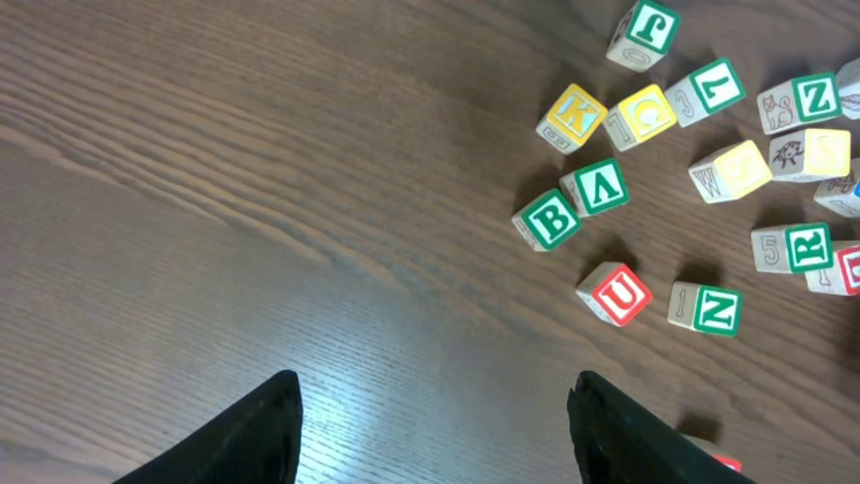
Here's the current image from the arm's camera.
Pushing it toward the image centre, which direction does the cube near (733, 172) go: left or right?
Left

To move the cube near (733, 172) toward the frame edge it is already nearest, should the wrist yaw right or left?
Left

With y growing downward, would a filter keeping objects whose y is greater than the y of the block near (708, 89) keep the cube near (733, 172)?
Yes

Turn the image a quarter turn anticlockwise: which of the block near (708, 89) or the cube near (733, 172) is then nearer the left-hand edge?
The block

